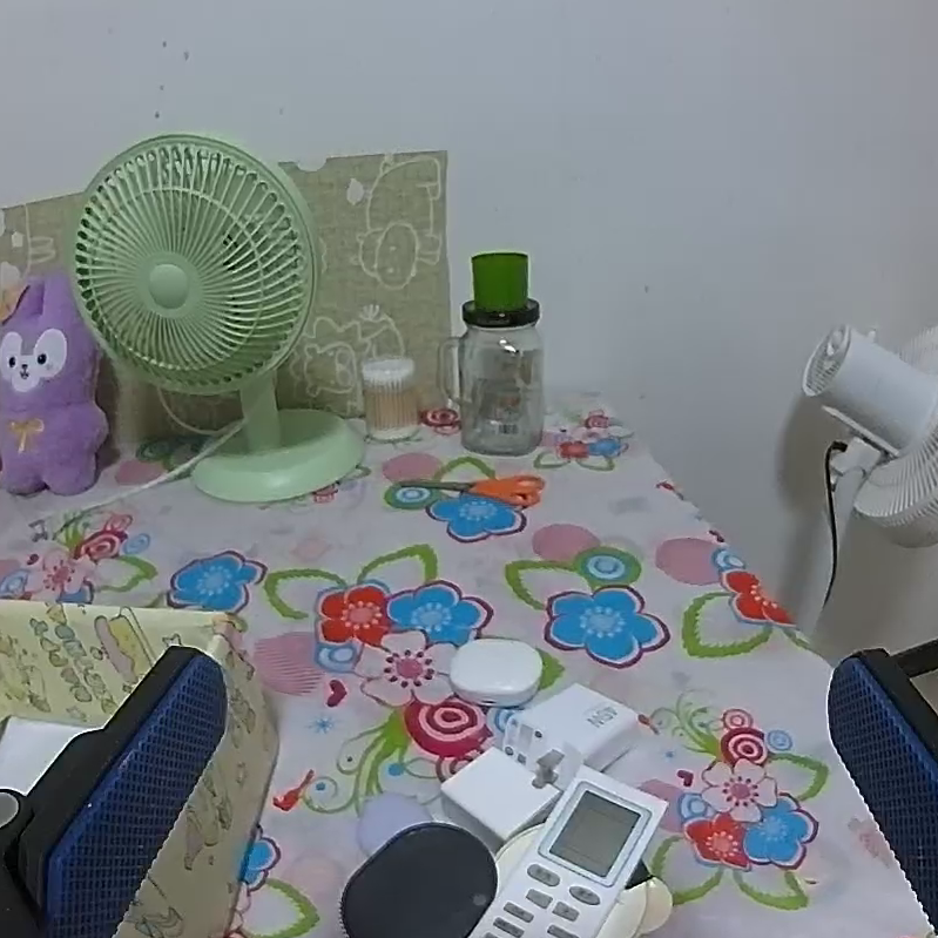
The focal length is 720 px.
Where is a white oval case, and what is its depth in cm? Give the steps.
Pixel: (494, 670)
Edges: (449, 673), (541, 673)
Apparent span = 541 - 449 = 92 px
Actual span: about 5.4 cm
Depth = focal length * actual span / apparent span = 720 * 5.4 / 92 = 42.3 cm
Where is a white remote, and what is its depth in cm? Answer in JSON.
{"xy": [557, 901], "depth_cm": 25.1}
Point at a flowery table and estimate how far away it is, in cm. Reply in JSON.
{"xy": [606, 534], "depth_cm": 56.8}
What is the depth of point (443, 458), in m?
0.693
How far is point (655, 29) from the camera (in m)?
0.688
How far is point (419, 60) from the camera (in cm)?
65.3
